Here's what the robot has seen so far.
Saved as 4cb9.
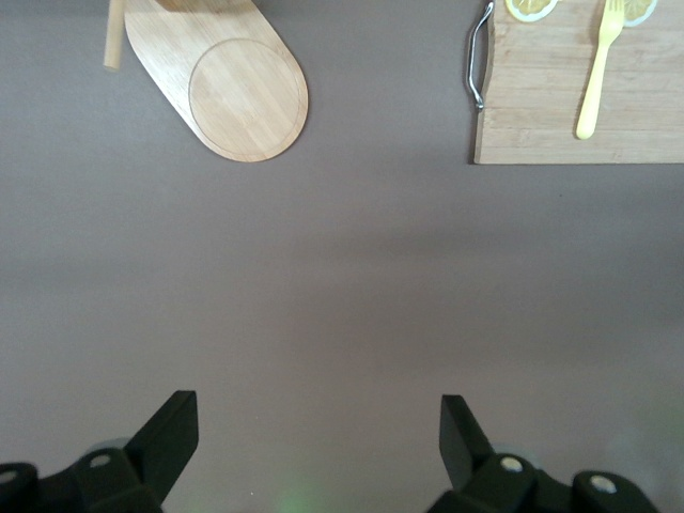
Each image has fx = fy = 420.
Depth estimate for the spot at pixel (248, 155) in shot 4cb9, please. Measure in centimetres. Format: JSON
{"value_cm": 47.0}
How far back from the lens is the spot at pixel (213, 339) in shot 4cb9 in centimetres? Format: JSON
{"value_cm": 54.3}
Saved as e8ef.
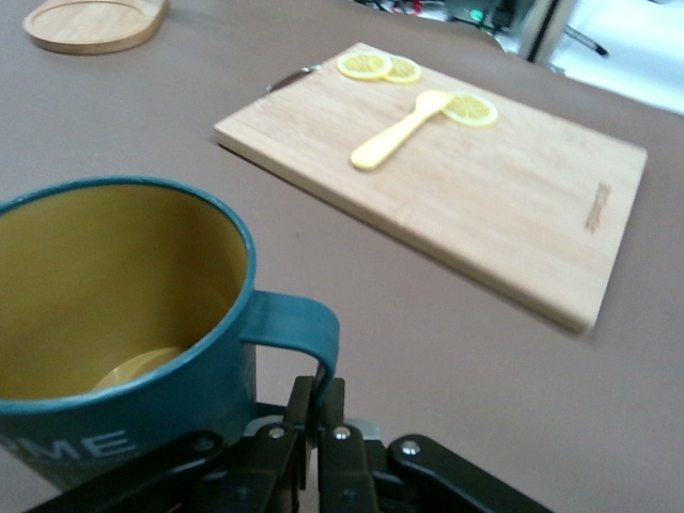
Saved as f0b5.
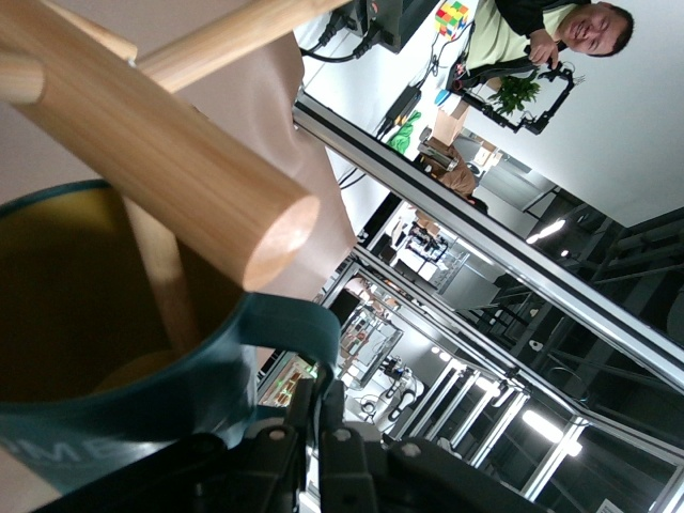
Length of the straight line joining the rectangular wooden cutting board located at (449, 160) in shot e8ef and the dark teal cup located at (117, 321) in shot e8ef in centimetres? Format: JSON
{"value_cm": 28.2}
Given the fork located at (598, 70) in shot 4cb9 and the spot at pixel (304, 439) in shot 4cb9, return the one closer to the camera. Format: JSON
{"value": "fork located at (598, 70) in shot 4cb9"}
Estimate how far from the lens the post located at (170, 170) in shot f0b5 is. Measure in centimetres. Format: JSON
{"value_cm": 8.2}
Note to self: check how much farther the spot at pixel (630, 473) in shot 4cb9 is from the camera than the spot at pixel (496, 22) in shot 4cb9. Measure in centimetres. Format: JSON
{"value_cm": 27.1}
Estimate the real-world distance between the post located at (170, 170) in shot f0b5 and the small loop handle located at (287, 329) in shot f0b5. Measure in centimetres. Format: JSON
{"value_cm": 5.5}
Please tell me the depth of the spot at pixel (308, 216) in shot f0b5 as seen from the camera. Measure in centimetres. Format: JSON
{"value_cm": 8.9}
